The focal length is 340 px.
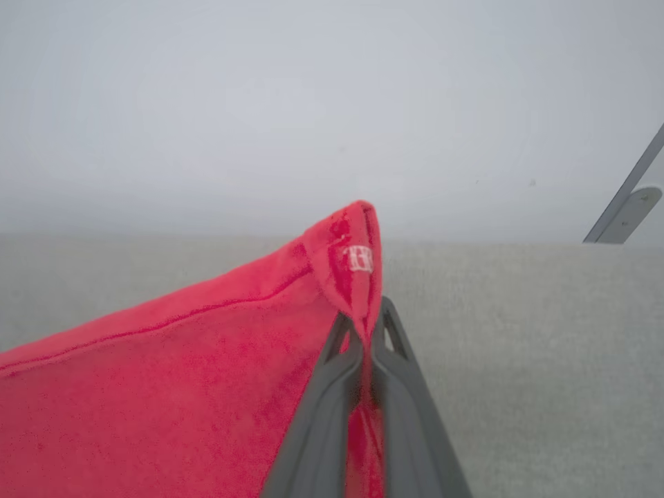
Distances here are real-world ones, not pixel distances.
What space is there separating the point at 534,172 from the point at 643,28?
0.160 metres

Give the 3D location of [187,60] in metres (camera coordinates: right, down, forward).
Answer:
(-0.134, -0.175, 0.324)

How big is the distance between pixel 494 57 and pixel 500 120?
66 millimetres

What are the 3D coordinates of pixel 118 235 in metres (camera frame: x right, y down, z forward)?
(-0.323, -0.021, 0.542)

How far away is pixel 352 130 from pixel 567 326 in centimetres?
27.4

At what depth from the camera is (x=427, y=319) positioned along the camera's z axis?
0.283m

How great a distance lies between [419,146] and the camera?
1.217 ft

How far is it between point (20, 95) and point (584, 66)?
561 mm

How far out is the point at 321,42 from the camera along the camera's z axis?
299 mm

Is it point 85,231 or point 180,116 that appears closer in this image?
point 180,116

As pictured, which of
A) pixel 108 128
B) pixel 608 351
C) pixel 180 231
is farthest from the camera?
pixel 180 231

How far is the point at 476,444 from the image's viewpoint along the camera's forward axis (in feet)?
0.723

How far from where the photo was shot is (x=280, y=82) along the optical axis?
1.091ft

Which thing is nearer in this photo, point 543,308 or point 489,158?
point 543,308

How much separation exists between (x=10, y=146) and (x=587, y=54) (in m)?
0.632

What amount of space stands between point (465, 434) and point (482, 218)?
0.975ft

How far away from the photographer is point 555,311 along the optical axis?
27.5 centimetres

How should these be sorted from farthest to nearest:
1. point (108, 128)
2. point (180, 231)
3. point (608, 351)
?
point (180, 231) → point (108, 128) → point (608, 351)

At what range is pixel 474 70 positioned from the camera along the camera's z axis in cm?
30.1

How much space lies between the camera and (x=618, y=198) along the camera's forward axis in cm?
39.6

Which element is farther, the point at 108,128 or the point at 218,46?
the point at 108,128

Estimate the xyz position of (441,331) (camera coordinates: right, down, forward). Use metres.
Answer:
(0.090, 0.067, 0.275)

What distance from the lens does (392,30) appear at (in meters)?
0.284
